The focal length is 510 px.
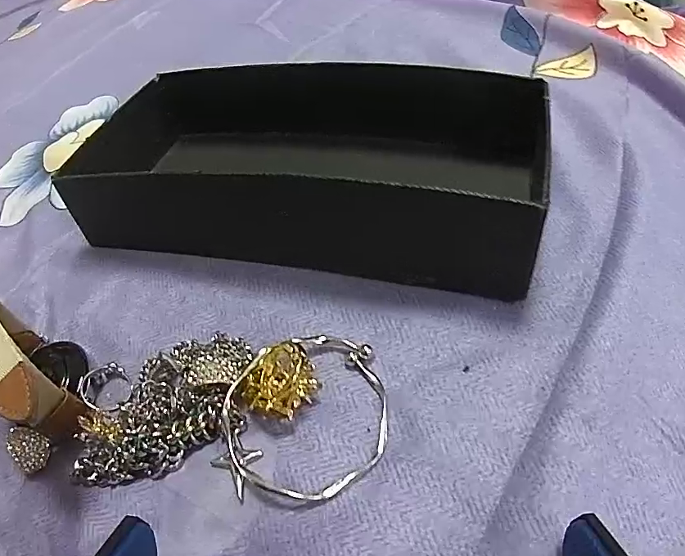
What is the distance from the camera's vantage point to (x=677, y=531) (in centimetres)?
10.4

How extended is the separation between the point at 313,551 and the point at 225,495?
1.25 inches

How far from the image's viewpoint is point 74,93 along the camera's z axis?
1.138 feet

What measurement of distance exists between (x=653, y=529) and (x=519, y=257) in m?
0.090

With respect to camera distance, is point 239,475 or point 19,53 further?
point 19,53

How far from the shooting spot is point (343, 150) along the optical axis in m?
0.235

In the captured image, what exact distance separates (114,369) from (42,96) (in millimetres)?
319

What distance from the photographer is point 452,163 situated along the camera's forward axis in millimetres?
220

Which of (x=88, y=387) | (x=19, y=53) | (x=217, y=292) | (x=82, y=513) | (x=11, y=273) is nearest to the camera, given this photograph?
(x=82, y=513)

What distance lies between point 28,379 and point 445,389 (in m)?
0.120

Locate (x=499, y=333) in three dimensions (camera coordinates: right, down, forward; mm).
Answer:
(51, 17, 158)

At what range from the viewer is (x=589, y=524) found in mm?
92

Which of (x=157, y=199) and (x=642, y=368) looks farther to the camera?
(x=157, y=199)

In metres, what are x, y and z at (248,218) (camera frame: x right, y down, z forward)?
(-0.033, -0.021, 0.175)

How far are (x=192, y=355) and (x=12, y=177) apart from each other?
0.224 metres

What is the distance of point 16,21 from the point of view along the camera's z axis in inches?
20.81

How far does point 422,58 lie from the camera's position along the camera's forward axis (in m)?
0.300

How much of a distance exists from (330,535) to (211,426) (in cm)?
5.1

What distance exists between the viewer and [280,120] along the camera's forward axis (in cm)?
24.6

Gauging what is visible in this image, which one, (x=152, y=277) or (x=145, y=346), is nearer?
(x=145, y=346)

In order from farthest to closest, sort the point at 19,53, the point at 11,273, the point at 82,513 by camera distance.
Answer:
1. the point at 19,53
2. the point at 11,273
3. the point at 82,513

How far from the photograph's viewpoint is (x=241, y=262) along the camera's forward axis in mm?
194

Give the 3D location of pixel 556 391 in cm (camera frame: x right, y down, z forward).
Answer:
(6.4, 3.2, 13.8)
